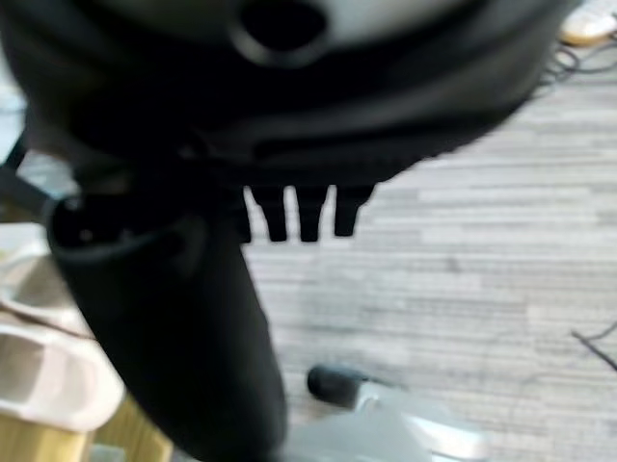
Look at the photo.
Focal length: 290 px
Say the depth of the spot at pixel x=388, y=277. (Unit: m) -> About 0.598 m.
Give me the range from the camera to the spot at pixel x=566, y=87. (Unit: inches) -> About 26.8 in.
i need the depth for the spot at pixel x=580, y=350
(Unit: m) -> About 0.486 m.
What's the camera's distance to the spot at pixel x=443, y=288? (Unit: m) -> About 0.568 m.
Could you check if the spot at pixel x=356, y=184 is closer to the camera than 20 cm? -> Yes.
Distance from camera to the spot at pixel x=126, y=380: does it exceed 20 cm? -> No.
